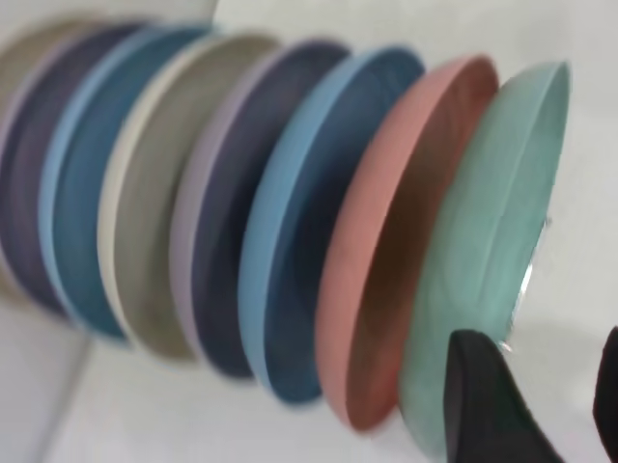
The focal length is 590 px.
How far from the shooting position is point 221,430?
440mm

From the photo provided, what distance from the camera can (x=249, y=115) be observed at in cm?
26.9

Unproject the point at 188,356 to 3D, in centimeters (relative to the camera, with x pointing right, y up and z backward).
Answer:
(-6.7, -6.2, -31.2)

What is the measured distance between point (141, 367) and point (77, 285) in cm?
19.7

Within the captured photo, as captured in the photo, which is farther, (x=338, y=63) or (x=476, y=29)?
(x=476, y=29)

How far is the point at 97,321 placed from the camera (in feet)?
0.979

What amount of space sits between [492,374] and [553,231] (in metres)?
0.308

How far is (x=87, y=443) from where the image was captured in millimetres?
477

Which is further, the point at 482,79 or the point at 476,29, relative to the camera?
the point at 476,29

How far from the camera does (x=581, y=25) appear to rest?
1.299 ft

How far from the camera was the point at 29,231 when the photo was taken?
300 millimetres

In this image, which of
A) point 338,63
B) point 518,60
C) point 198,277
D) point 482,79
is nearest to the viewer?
point 198,277

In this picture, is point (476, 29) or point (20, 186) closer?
point (20, 186)

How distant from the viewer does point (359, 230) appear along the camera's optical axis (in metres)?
0.218

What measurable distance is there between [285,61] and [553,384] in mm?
256

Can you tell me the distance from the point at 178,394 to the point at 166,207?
8.45 inches

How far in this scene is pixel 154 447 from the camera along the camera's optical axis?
45.6cm

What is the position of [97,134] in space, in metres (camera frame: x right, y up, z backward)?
(-0.105, 0.050, -0.287)

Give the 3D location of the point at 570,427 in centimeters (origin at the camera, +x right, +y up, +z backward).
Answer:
(15.7, -11.7, -36.8)

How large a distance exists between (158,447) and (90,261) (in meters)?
0.219

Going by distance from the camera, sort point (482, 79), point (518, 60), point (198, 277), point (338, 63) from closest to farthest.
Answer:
point (198, 277) < point (482, 79) < point (338, 63) < point (518, 60)

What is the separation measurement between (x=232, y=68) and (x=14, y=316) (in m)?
0.287

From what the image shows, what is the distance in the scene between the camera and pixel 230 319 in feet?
0.914
